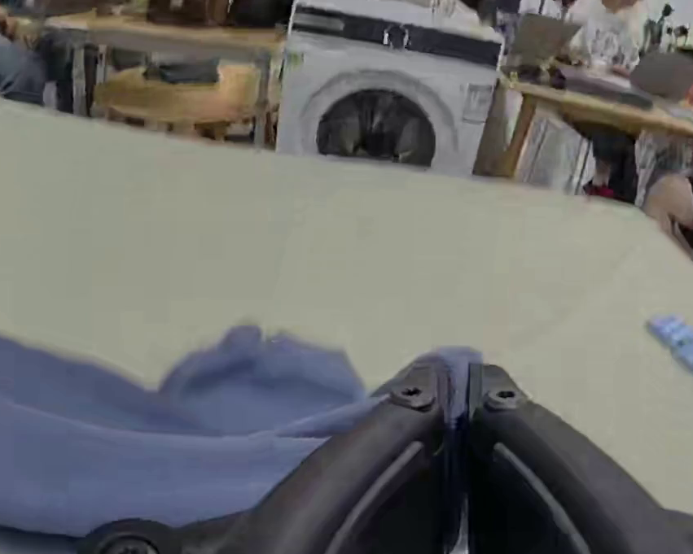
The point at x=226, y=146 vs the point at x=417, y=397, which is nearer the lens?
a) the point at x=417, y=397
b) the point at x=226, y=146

a

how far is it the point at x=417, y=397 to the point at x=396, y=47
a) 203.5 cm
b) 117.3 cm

b

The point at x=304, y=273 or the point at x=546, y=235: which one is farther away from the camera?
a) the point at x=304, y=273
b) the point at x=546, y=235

b

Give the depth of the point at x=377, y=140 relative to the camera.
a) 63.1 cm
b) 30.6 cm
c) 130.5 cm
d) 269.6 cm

c

